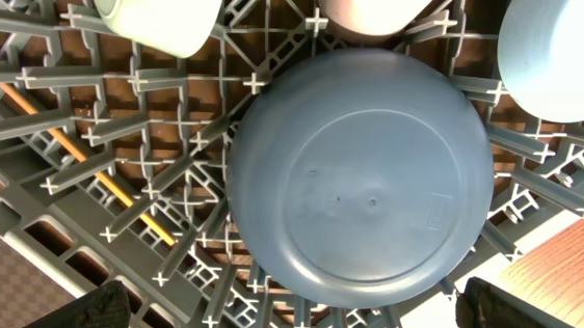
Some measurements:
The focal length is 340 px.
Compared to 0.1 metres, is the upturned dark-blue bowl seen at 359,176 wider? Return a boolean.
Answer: True
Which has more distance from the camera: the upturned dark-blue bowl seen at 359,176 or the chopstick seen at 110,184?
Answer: The chopstick
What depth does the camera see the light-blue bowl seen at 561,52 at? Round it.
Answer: ~19 centimetres
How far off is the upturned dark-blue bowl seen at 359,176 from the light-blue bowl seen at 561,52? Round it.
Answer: ~14 centimetres
